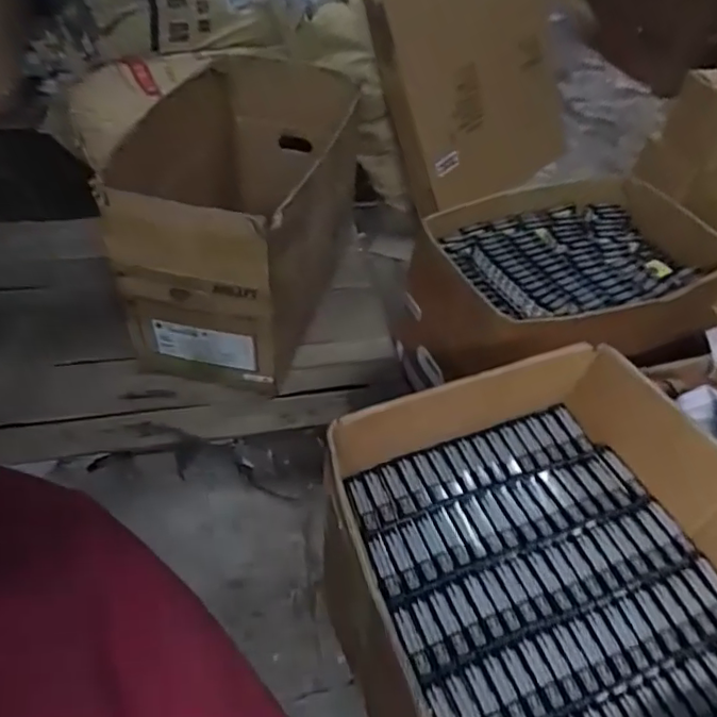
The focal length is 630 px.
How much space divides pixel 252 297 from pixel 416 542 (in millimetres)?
642

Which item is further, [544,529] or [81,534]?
[544,529]

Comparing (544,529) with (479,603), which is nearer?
(479,603)

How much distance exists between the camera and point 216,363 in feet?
4.42

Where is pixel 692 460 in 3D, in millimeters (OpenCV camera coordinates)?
(347, 106, 658)

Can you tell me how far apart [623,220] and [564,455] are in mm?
917

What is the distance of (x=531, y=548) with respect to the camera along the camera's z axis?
0.68 metres

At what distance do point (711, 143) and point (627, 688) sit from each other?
4.335ft

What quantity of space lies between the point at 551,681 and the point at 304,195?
0.86m

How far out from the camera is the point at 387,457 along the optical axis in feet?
2.36

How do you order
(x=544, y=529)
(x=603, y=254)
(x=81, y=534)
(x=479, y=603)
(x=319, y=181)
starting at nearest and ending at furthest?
(x=81, y=534)
(x=479, y=603)
(x=544, y=529)
(x=319, y=181)
(x=603, y=254)

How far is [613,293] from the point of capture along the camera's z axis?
4.112ft

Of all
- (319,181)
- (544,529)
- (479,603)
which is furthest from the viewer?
(319,181)

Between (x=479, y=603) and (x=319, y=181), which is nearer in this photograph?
(x=479, y=603)

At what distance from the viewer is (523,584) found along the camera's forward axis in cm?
64.7

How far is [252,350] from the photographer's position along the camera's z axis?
129.2 cm

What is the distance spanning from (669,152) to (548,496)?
3.959ft

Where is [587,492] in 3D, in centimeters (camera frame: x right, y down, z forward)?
(26.3, 15.3, 72.5)

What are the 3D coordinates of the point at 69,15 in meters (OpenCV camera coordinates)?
(-0.909, -1.080, 1.990)

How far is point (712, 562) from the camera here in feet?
2.21

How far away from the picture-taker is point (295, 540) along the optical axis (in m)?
1.30

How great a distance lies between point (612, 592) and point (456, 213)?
0.88 meters

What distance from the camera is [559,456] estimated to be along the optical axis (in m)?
0.75
